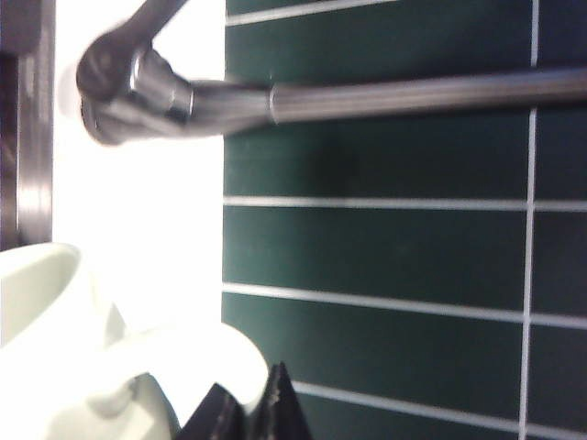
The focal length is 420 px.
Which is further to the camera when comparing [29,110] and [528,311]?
[528,311]

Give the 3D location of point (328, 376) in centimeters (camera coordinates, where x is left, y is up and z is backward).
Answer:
(-2.4, -12.6, -33.5)

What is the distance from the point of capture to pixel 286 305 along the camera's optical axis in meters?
0.346

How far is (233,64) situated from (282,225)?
142 mm

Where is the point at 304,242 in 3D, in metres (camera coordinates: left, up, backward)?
(-0.005, -0.019, -0.338)

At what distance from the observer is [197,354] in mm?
88

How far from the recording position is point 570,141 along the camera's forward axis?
0.905 ft

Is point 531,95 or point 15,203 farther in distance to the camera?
point 15,203

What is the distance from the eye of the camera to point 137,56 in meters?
0.216

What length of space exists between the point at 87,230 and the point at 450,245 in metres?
0.264

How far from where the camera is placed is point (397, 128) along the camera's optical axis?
1.017ft

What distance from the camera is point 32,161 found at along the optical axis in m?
0.256

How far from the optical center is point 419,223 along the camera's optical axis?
308 mm

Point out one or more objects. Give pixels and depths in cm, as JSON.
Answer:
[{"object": "faucet pipe", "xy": [413, 96], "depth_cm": 23.0}]

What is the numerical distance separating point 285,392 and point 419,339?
0.818ft

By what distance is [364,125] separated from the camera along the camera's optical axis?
0.317m

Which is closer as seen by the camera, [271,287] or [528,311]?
[528,311]

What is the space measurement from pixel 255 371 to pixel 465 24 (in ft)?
0.955
